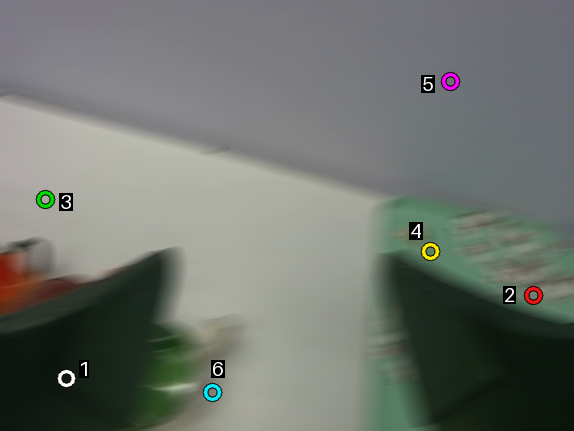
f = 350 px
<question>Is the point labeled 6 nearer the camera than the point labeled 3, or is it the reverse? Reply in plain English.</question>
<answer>In this photo, of the point labeled 6 and the point labeled 3, the one closer to the camera is the point labeled 6.</answer>
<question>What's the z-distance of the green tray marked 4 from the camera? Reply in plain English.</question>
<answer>The depth of the green tray marked 4 is 55.8 centimeters.</answer>
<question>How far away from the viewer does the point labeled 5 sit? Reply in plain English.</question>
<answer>The camera is separated from the point labeled 5 by 43.2 centimeters.</answer>
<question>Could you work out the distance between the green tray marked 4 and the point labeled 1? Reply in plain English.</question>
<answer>The distance separating the green tray marked 4 and the point labeled 1 is roughly 55.7 centimeters.</answer>
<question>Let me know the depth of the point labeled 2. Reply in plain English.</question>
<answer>The camera sees the point labeled 2 at a depth of 52.6 centimeters.</answer>
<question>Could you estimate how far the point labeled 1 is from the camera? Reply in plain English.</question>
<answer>The point labeled 1 has a depth from the camera of 7.6 centimeters.</answer>
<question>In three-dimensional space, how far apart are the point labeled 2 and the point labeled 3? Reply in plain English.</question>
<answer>The distance from the point labeled 2 to the point labeled 3 is 78.2 centimeters.</answer>
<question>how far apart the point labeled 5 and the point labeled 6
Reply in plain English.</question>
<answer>A straight line from the point labeled 5 to the point labeled 6 would be 48.4 centimeters long.</answer>
